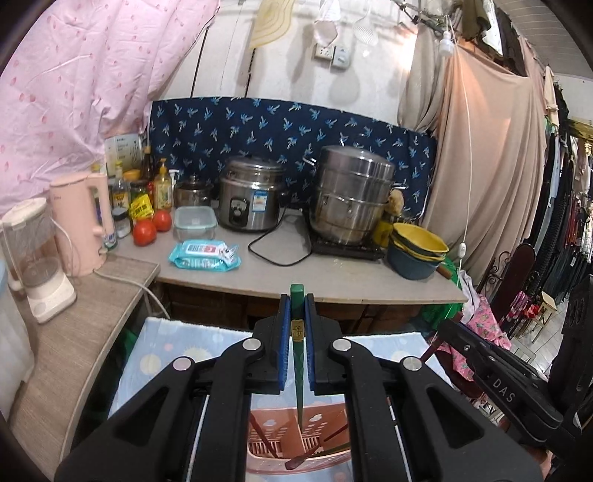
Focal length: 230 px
Prompt: For the spot at pixel (308, 203) and the green chopstick @ (297, 326), how much farther from the camera is the first?
A. 2139 mm B. 4505 mm C. 1016 mm
Response: C.

Prompt: Which of these two is further from the camera: the spot at pixel (311, 61), the spot at pixel (330, 361)?
A. the spot at pixel (311, 61) B. the spot at pixel (330, 361)
Response: A.

Prompt: What distance is the spot at pixel (292, 432) from the camera at?
A. 59 mm B. 90 mm C. 212 mm D. 138 mm
Response: C.

Prompt: Could you work out the distance between the spot at pixel (311, 61) and the green chopstick @ (297, 326)?
A. 1954 mm B. 1210 mm C. 5103 mm D. 3158 mm
Response: B.

Prompt: The spot at pixel (173, 188) closer than 600 mm to the lens?
A. No B. Yes
Response: A.

